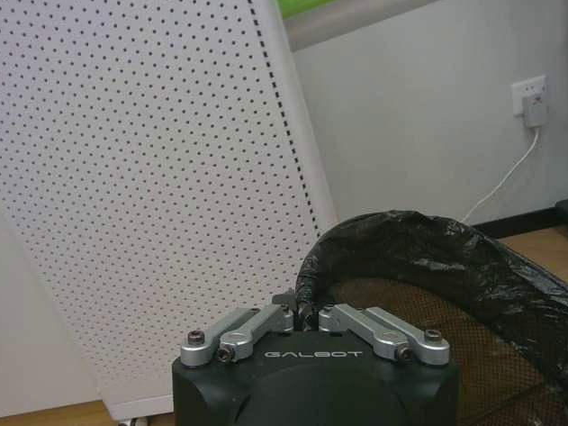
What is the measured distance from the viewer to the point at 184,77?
1.656 ft

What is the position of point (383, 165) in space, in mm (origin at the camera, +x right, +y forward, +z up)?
(292, 1048, 141)

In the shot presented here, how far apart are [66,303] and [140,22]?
505 millimetres

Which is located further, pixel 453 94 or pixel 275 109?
pixel 453 94

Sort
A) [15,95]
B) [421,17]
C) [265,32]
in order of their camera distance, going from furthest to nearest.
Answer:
[421,17]
[15,95]
[265,32]

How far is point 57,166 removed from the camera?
0.568 meters

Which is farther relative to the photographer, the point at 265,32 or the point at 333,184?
the point at 333,184

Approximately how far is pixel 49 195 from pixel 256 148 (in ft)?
1.188

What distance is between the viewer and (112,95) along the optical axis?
52.3 cm

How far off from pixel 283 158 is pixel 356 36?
60.5 centimetres

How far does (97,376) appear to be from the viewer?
0.700m

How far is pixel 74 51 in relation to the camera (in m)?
0.509

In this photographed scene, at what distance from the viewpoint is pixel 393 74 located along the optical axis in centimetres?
96.7

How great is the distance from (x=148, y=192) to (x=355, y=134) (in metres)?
0.656

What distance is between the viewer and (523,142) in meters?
0.984

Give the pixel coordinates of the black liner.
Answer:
[418,251]

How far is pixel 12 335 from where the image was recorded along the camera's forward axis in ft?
2.476

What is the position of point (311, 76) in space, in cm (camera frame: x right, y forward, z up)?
(7.5, 99.2, 38.1)
